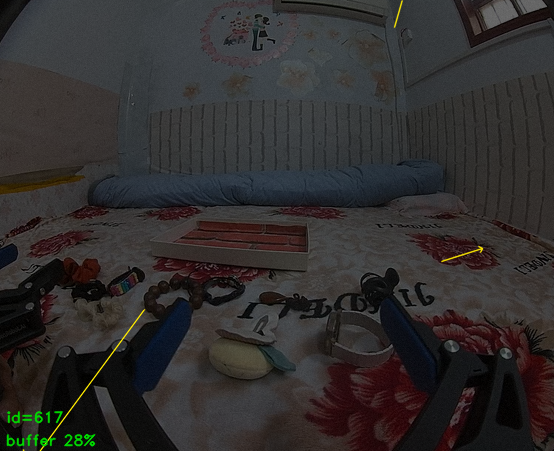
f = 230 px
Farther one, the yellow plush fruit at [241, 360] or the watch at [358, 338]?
the watch

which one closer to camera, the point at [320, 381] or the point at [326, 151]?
the point at [320, 381]

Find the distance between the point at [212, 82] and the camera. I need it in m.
1.291 metres

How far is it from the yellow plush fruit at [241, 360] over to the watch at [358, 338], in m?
0.133 metres

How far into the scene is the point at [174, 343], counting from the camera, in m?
0.084 metres

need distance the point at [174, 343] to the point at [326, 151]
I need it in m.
1.472 metres

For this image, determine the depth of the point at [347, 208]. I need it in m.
1.006 metres

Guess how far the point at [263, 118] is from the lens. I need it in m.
1.358 metres

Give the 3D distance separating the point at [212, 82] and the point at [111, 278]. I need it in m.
1.437 metres

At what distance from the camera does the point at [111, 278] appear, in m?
0.333 metres

